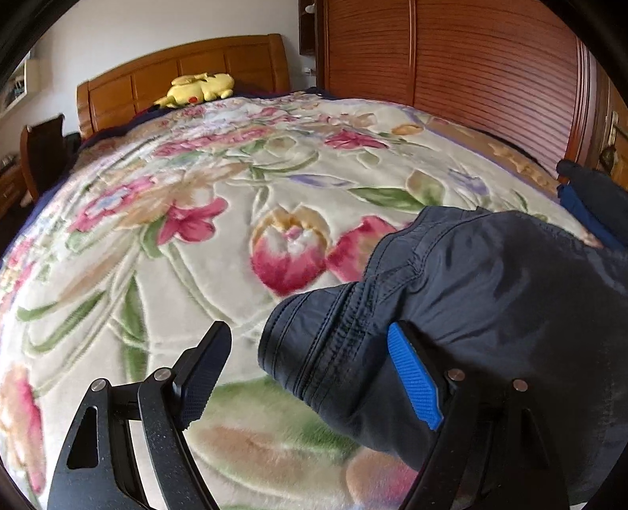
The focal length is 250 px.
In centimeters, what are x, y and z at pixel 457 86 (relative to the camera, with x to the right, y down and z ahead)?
(52.1, -61.4, 62.0)

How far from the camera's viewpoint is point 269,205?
293mm

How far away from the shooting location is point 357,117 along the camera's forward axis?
0.65m

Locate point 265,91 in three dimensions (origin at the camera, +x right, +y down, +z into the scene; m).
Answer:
(-0.319, -1.117, 1.386)

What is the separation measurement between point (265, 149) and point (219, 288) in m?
0.36

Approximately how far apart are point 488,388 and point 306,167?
0.38 meters

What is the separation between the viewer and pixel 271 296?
0.19m

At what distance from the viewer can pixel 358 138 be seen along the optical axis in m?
0.51

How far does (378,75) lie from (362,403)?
1.26m

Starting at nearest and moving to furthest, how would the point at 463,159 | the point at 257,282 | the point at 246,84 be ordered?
the point at 257,282, the point at 463,159, the point at 246,84

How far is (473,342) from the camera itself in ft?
0.28

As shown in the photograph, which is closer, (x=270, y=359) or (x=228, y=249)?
(x=270, y=359)

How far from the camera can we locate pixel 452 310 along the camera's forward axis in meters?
0.10

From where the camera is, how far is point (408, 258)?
135 millimetres

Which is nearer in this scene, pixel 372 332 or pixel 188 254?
pixel 372 332

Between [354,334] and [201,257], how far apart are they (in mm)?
173

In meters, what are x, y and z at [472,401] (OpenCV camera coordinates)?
(0.050, 0.045, 0.055)

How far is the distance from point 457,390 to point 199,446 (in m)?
0.14

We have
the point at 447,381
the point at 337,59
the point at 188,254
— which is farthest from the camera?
the point at 337,59

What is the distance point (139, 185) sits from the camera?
380mm

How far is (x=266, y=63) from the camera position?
1.28 metres

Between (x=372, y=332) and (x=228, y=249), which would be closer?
(x=372, y=332)

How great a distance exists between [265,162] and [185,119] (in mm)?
928
